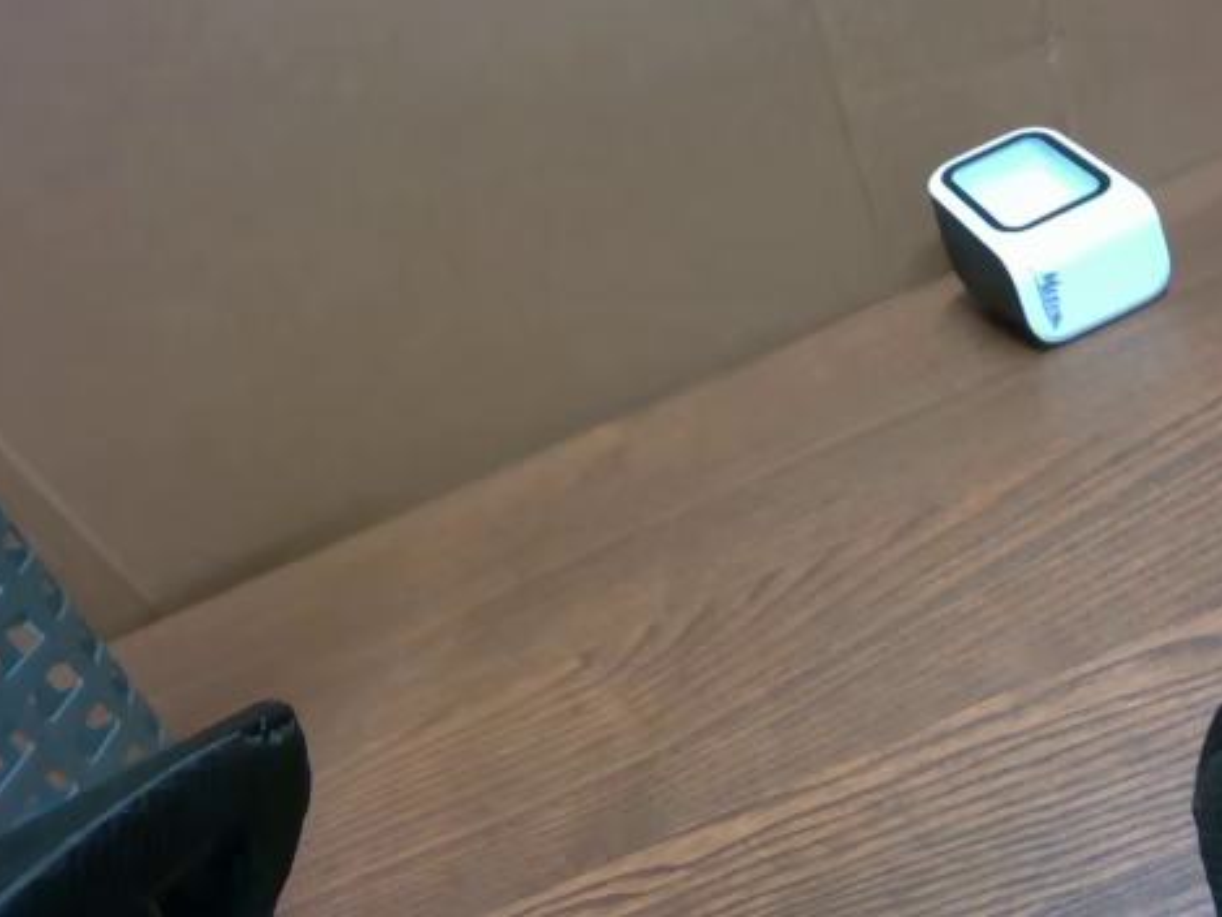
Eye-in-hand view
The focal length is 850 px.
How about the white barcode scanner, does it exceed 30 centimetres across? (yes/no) no
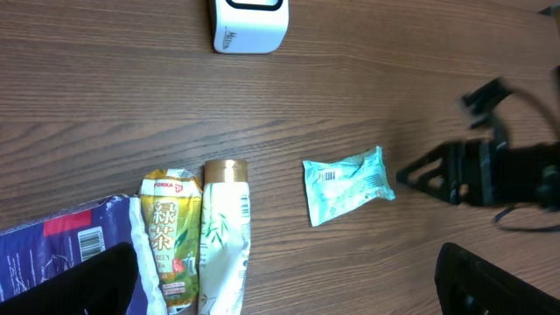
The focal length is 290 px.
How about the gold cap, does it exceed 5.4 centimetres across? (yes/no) no
